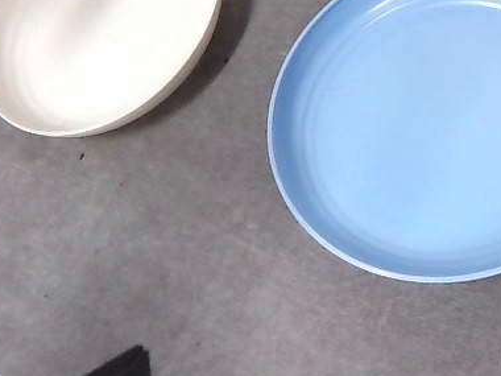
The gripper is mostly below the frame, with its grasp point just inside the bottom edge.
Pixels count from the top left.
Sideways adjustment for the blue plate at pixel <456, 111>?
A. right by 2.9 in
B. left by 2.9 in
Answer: A. right by 2.9 in
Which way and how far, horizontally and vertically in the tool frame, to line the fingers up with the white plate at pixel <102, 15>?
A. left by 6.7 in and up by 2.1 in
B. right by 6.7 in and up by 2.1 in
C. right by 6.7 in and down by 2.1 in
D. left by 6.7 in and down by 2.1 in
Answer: A. left by 6.7 in and up by 2.1 in
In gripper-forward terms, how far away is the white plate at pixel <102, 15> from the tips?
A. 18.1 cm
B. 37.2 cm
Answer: B. 37.2 cm
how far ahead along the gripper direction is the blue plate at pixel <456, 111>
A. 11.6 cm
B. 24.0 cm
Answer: B. 24.0 cm
